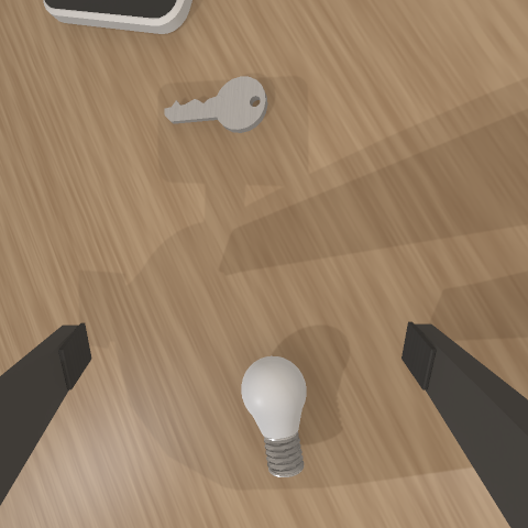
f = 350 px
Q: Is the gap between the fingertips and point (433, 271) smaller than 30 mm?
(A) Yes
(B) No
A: B
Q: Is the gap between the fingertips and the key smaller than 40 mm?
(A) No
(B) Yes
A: A
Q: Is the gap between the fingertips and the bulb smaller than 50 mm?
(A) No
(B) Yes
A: B
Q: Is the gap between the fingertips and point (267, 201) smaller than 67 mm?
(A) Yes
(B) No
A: A
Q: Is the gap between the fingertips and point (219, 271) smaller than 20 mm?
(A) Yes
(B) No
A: B
